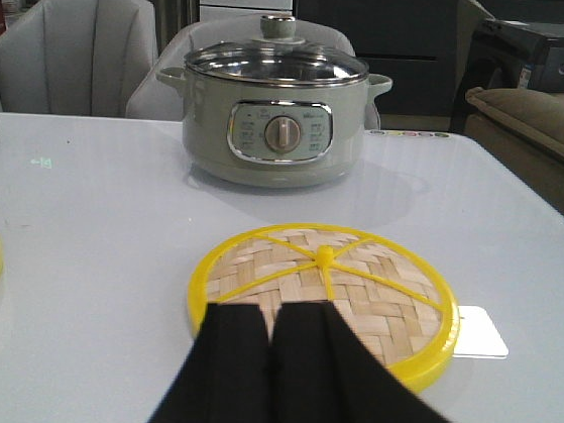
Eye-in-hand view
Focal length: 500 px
| the spot at <419, 216> observed depth | 59.9 cm. |
| the spot at <421, 412> depth | 7.4 cm. |
| larger camera distance the spot at <446, 237> or the spot at <480, 307> | The spot at <446, 237>. |
| nearer the camera, the spot at <27, 91> or the spot at <116, 399> | The spot at <116, 399>. |
| true distance the spot at <47, 76> to the spot at <421, 412> | 162.2 cm. |
| the spot at <47, 76> depth (from camera) | 146.3 cm. |
